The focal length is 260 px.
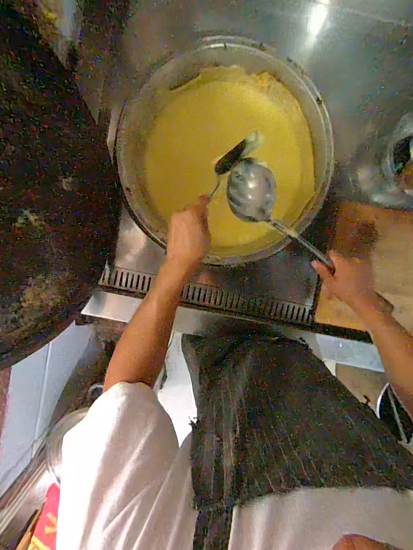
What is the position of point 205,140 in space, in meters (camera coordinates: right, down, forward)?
(-0.002, -0.385, 0.731)

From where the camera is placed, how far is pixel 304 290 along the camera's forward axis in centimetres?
67.7

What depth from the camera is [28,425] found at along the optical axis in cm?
70.5

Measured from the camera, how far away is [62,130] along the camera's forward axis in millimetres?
492

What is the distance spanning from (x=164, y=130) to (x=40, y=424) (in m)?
0.932

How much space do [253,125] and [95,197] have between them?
18.34 inches

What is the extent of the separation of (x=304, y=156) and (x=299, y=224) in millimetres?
201

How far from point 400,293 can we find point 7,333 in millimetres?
907

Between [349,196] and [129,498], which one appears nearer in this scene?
[129,498]

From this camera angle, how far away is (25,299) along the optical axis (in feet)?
1.436

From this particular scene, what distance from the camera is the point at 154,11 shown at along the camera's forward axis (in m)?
0.550

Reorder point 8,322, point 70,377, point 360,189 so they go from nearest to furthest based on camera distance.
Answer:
point 8,322
point 360,189
point 70,377

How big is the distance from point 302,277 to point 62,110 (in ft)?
2.130

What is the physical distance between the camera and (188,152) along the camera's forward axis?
0.742 metres

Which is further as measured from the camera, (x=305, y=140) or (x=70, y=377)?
(x=70, y=377)

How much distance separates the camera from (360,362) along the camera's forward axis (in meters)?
0.621

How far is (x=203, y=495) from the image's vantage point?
0.219m

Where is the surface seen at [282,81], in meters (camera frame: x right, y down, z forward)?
(0.187, -0.472, 0.624)

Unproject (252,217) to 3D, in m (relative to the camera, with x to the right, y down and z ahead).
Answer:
(0.080, -0.099, 0.441)

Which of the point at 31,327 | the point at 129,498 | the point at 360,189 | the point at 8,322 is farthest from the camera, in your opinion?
the point at 360,189

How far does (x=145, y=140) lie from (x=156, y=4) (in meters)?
0.262

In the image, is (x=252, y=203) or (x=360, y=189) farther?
(x=360, y=189)

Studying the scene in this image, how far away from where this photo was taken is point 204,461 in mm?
254
